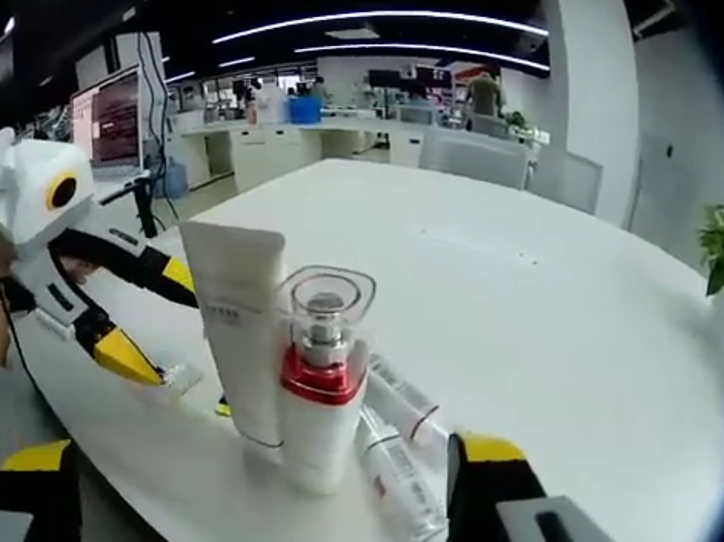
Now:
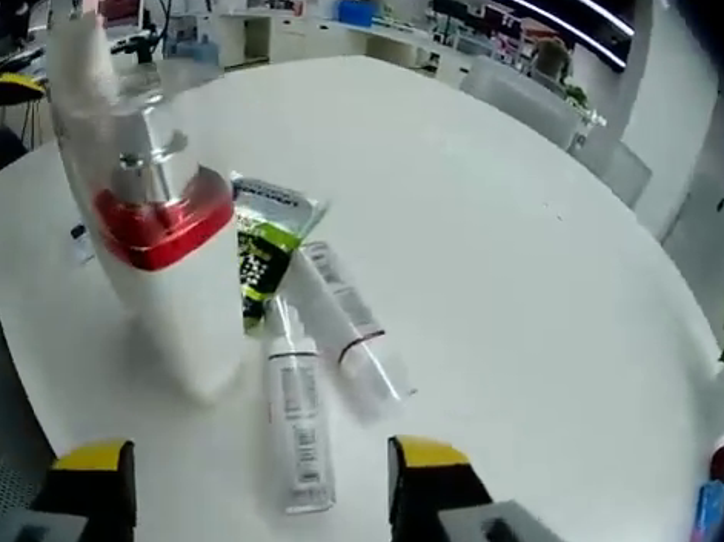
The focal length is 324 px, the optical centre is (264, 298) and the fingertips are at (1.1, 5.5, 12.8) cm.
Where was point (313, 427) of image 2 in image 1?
[415, 481]
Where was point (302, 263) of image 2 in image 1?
[366, 374]
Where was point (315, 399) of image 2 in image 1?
[410, 464]
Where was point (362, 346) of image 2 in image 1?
[426, 421]
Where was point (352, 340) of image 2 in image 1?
[418, 419]
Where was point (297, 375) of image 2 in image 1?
[388, 453]
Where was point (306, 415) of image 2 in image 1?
[407, 476]
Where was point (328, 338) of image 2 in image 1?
[400, 423]
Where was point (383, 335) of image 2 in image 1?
[438, 409]
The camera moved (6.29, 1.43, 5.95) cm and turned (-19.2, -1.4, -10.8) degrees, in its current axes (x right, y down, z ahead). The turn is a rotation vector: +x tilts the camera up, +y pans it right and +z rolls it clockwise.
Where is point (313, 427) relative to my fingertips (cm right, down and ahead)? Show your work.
In image 1: (415, 481)
Lens distortion: too large to triangulate
Estimated depth ≈ 14.3 cm
Right of the camera ≈ 2.3 cm
Down from the camera ≈ 6.1 cm
From the fingertips = (right, down, depth) − fingertips = (2.3, 6.1, 14.3) − (1.1, 5.5, 12.8) = (1.2, 0.6, 1.5) cm
Between the fingers? no
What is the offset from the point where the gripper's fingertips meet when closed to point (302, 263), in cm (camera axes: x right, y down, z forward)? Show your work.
In image 1: (366, 374)
Lens distortion: too large to triangulate
Estimated depth ≈ 21.1 cm
Right of the camera = (x − centre x) × depth / focal length = (302 − 264) × 21.1 / 324 = 2.5 cm
Down from the camera = (y − centre y) × depth / focal length = (263 − 298) × 21.1 / 324 = -2.3 cm
From the fingertips = (right, down, depth) − fingertips = (2.5, -2.3, 21.1) − (1.1, 5.5, 12.8) = (1.4, -7.8, 8.3) cm
Between the fingers? no
